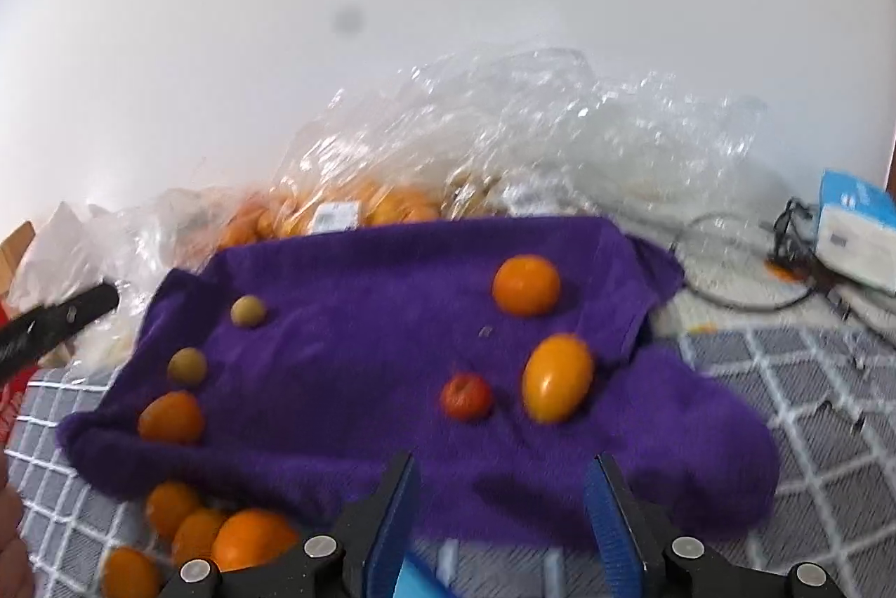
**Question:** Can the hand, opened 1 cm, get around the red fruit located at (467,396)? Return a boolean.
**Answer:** false

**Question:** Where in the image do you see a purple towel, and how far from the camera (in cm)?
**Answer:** (366,368), 24 cm

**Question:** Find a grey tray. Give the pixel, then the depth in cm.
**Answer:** grey tray not found

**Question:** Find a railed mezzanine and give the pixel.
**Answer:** not visible

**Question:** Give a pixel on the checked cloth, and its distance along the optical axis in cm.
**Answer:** (844,438), 17 cm

